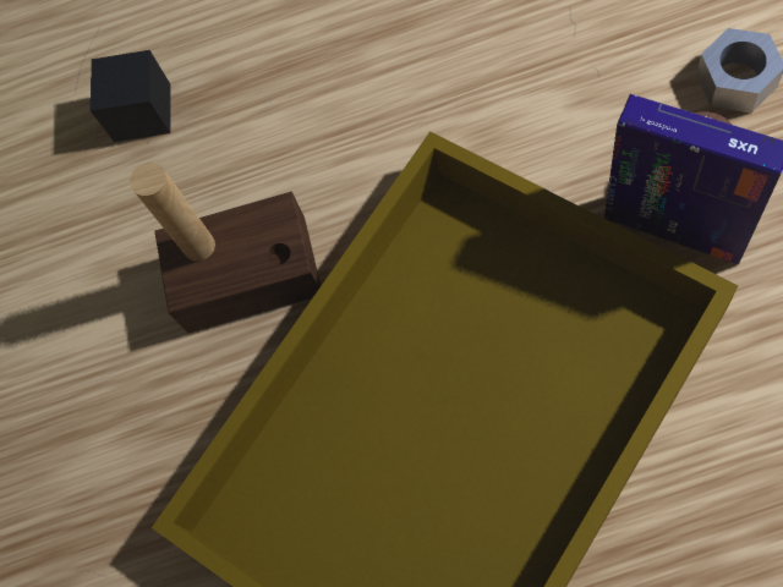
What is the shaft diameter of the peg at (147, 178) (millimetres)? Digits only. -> 14
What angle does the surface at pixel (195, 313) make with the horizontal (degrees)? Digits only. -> 90
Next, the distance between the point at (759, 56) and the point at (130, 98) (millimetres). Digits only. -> 294
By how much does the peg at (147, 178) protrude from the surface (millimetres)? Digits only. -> 64
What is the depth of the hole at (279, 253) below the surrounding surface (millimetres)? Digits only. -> 6
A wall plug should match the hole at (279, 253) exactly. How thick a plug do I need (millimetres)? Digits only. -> 10
